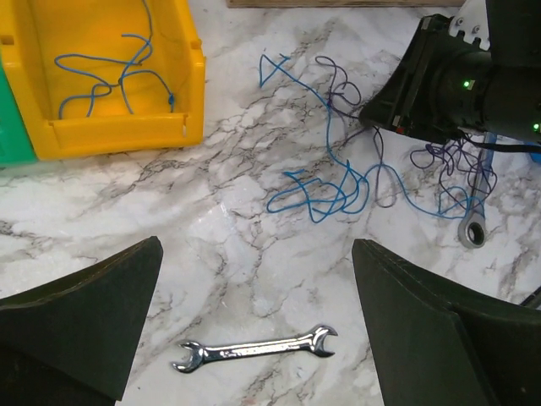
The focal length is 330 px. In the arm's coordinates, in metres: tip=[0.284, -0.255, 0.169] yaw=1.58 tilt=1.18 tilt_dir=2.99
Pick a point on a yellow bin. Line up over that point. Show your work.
Yellow bin: pixel (40, 30)
Spot straight below the gripper: (199, 273)
Gap right in the image: about -0.146 m
Gap up in the image: about 0.193 m
Image right, in the arm's axes = (cos(yaw), sin(yaw)) = (cos(1.58), sin(1.58)) = (-0.009, 1.000)
Image up, in the arm's axes = (-sin(yaw), cos(yaw)) = (-1.000, -0.009)
Move = gap right * image right + gap up * image up = -0.146 * (-0.009, 1.000) + 0.193 * (-1.000, -0.009) = (-0.192, -0.148) m
Target = tip + move = (0.284, -0.255) + (-0.192, -0.148) = (0.092, -0.403) m
Length of the move = sqrt((-0.192)^2 + (-0.148)^2) = 0.242 m
Already lined up (within 0.02 m)? 0.242 >= 0.02, so no
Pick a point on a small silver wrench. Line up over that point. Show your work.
Small silver wrench: pixel (310, 342)
Spot straight below the gripper: (199, 273)
Gap right in the image: about 0.104 m
Gap up in the image: about -0.059 m
Image right, in the arm's axes = (cos(yaw), sin(yaw)) = (cos(1.58), sin(1.58)) = (-0.009, 1.000)
Image up, in the arm's axes = (-sin(yaw), cos(yaw)) = (-1.000, -0.009)
Move = gap right * image right + gap up * image up = 0.104 * (-0.009, 1.000) + (-0.059) * (-1.000, -0.009) = (0.058, 0.105) m
Target = tip + move = (0.284, -0.255) + (0.058, 0.105) = (0.342, -0.150) m
Length of the move = sqrt(0.058^2 + 0.105^2) = 0.120 m
Already lined up (within 0.02 m)? 0.120 >= 0.02, so no
